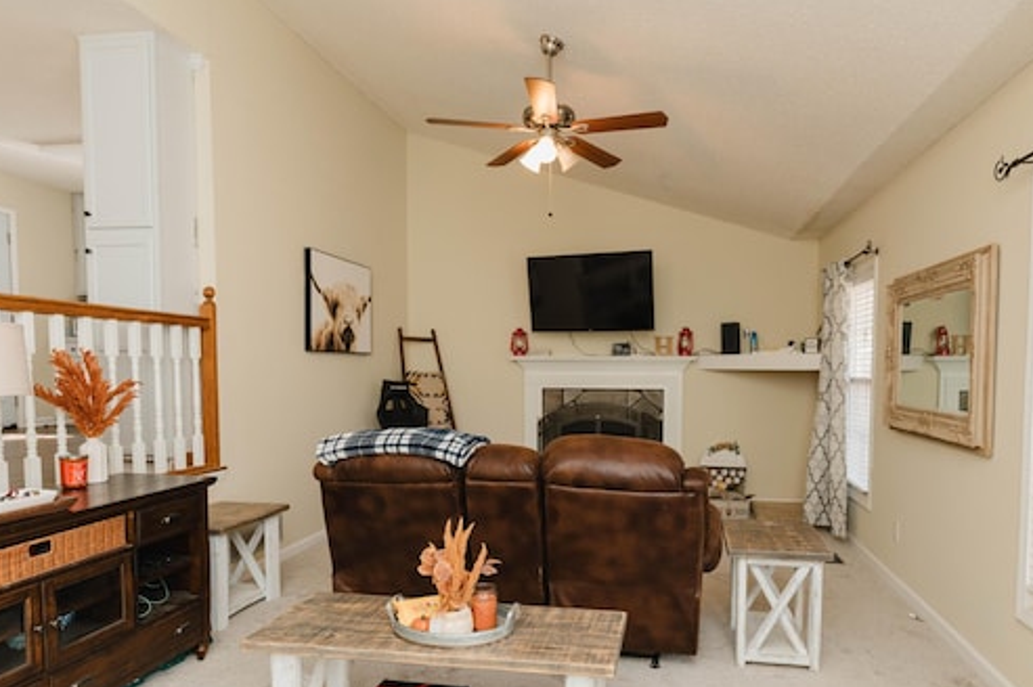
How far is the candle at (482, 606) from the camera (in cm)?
199.0
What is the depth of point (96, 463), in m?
2.77
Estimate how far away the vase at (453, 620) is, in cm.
195.0
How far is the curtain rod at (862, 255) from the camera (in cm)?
444.5
